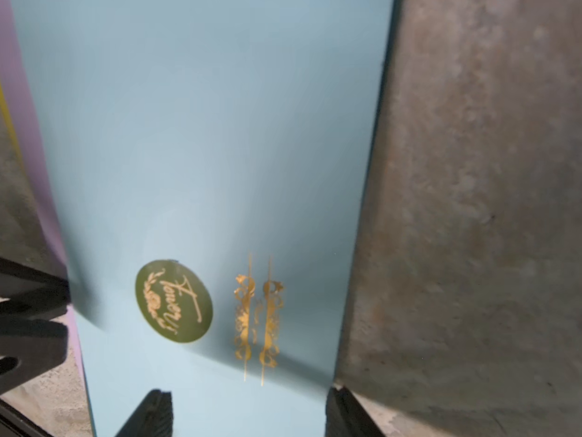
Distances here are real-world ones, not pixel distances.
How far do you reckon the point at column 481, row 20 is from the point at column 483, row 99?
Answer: 1.4 cm.
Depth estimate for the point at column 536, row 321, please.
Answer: 8.8 cm.
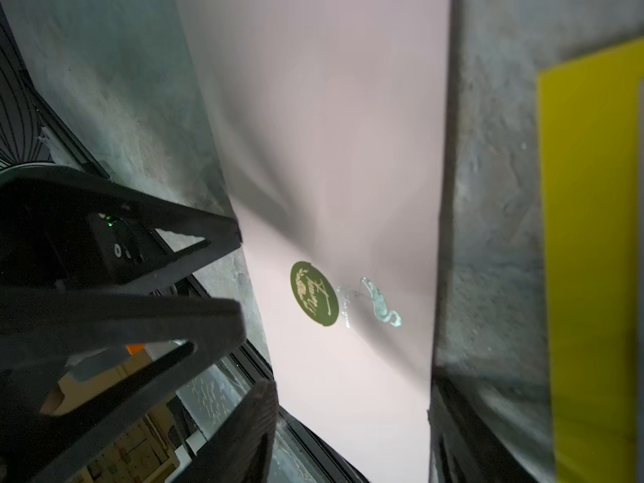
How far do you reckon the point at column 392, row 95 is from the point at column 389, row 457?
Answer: 15.1 cm.
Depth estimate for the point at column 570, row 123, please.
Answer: 4.4 cm.
